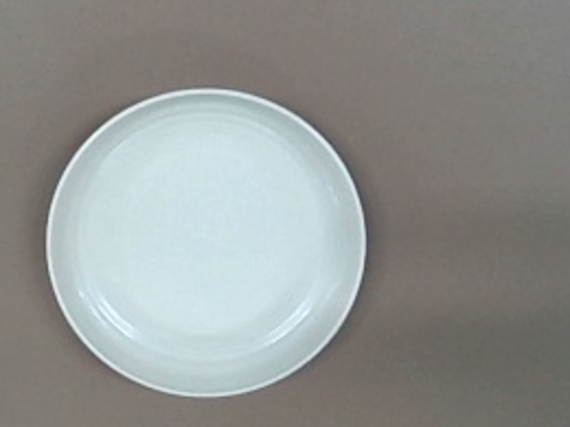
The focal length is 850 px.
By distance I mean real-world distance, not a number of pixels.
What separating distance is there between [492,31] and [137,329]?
0.967ft

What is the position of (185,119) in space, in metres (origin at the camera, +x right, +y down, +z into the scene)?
(-0.063, -0.059, 0.524)

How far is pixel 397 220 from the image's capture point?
560mm

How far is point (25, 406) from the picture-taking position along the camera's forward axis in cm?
56.5

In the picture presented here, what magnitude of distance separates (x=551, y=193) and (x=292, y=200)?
168 mm

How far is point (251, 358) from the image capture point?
55.9 centimetres

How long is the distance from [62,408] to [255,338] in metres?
0.141

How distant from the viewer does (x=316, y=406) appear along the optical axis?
58.3cm

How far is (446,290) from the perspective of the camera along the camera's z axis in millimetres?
574

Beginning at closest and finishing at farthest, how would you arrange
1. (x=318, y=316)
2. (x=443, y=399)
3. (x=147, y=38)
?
(x=147, y=38) < (x=318, y=316) < (x=443, y=399)

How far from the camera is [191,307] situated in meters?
0.555

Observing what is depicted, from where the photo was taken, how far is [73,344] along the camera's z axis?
55.9 centimetres

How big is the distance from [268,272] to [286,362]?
0.194 feet

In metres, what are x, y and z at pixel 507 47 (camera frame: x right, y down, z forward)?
(0.138, -0.105, 0.543)

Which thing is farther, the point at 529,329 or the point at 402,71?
the point at 529,329

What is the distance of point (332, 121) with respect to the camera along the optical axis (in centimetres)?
54.3

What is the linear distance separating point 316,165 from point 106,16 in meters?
0.160

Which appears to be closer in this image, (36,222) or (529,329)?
(36,222)

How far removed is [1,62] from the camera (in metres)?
0.514

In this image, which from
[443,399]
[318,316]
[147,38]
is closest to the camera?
[147,38]

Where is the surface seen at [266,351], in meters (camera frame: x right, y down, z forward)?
(-0.013, 0.090, 0.559)

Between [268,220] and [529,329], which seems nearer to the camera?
[268,220]

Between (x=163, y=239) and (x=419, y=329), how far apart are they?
18.1cm
